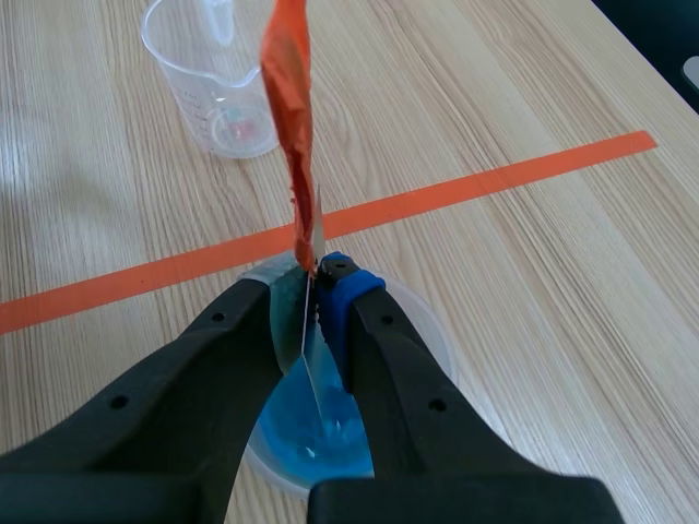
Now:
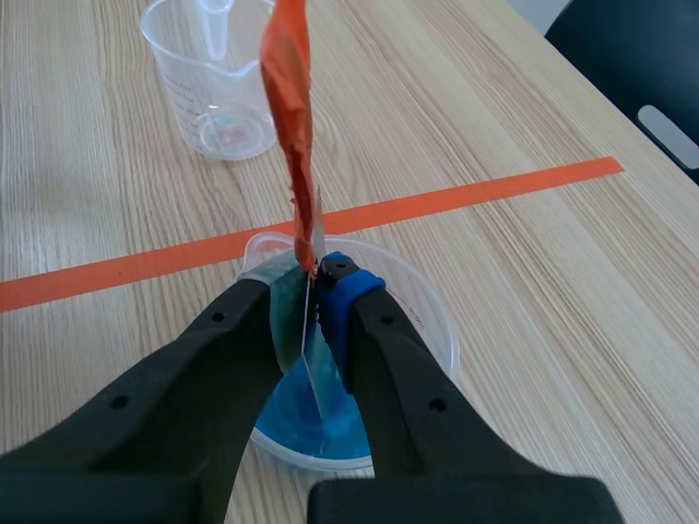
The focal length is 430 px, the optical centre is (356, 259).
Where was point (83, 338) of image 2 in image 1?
[113, 347]
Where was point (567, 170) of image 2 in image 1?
[594, 150]
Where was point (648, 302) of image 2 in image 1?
[670, 296]
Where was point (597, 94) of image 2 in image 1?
[636, 55]
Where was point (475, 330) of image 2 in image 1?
[487, 329]
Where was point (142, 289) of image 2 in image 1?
[164, 297]
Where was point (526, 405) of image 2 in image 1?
[535, 405]
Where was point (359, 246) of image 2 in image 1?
[372, 244]
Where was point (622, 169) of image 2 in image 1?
[655, 145]
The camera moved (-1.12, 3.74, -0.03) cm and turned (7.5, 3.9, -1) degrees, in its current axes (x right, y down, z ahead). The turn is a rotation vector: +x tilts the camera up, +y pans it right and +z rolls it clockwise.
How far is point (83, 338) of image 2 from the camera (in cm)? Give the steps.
In image 1: (113, 347)
Lens distortion: small
Corrected for the turn = (113, 347) rotated by (-7.5, -3.9, 1) degrees = (61, 408)
Shift in y = 408 - 338 = 70 px
Pixels from centre = 408 - 259 = 149 px
Depth = (focal length · move down - pixels from centre · move ahead) / shift = (430 · 3.74 - 149 · (-0.03)) / 70 = (1608.2 - (-4.47)) / 70 = 1612.67 / 70 = 23.0 cm
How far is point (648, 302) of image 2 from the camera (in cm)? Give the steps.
In image 1: (670, 296)
Lens distortion: small
Corrected for the turn = (670, 296) rotated by (-7.5, -3.9, 1) degrees = (632, 356)
Shift in y = 356 - 302 = 54 px
Pixels from centre = 356 - 259 = 97 px
Depth = (focal length · move down - pixels from centre · move ahead) / shift = (430 · 3.74 - 97 · (-0.03)) / 54 = (1608.2 - (-2.91)) / 54 = 1611.11 / 54 = 29.8 cm
